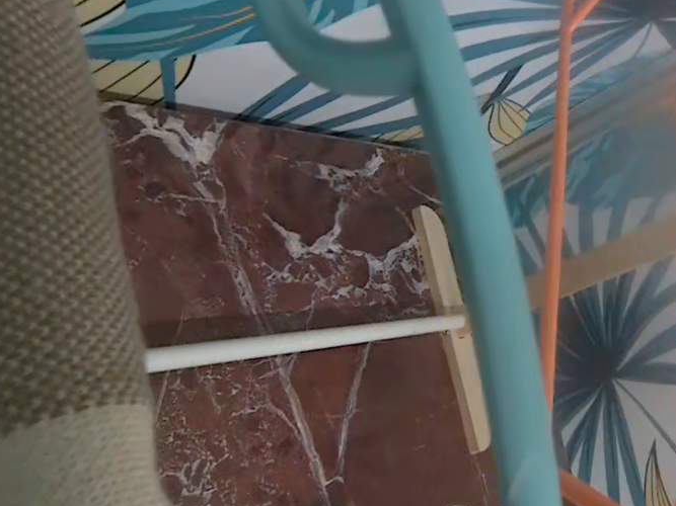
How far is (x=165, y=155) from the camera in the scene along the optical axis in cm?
53.1

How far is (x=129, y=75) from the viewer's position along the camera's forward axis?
51.8 centimetres

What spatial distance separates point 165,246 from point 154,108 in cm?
9.7

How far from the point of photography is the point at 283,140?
23.94 inches

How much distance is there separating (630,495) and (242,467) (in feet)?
1.555

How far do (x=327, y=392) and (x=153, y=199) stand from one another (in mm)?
180

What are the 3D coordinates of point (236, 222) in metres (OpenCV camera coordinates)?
(-0.067, -0.023, 0.551)

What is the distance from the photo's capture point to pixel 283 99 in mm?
597

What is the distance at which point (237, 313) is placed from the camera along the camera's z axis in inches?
20.74

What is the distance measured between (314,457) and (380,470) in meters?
0.062

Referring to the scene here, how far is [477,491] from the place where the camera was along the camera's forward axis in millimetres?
622

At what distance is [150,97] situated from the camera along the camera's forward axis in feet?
1.805

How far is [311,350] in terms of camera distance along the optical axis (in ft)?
1.830

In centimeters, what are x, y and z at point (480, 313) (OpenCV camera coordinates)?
(1.6, 0.6, 7.7)

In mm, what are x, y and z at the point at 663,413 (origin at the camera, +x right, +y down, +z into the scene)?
(359, 172, 704)

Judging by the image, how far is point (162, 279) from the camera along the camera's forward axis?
500 millimetres
